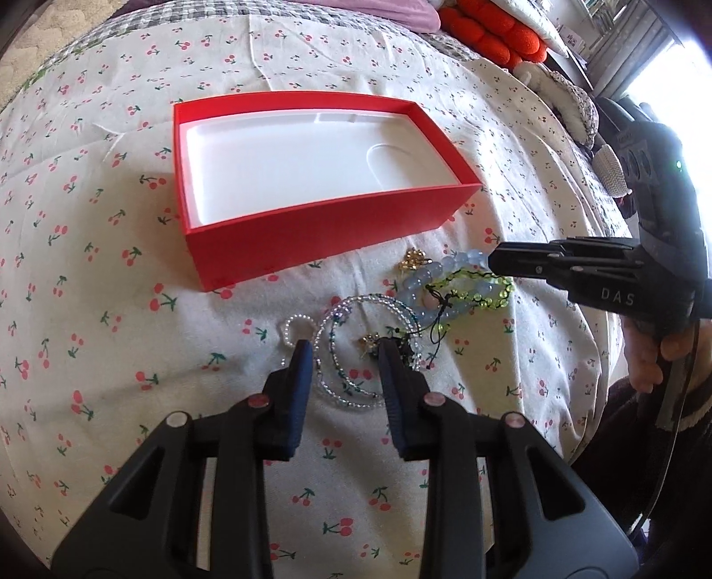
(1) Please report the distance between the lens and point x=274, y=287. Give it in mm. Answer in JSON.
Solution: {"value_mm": 146}
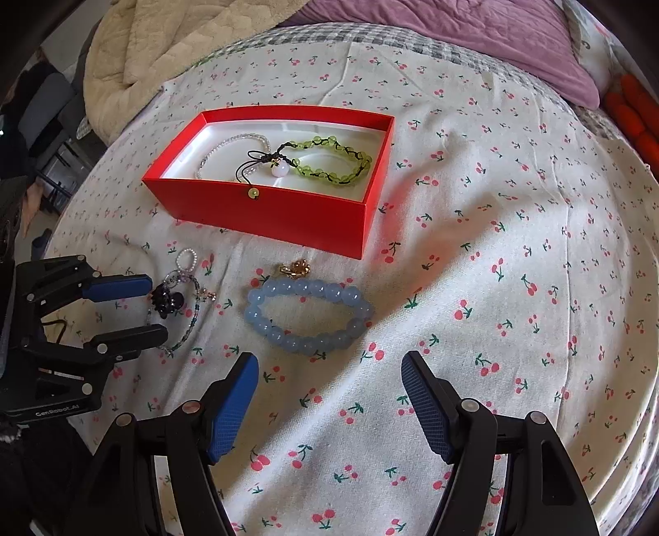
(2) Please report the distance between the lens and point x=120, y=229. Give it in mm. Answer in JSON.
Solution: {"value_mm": 197}
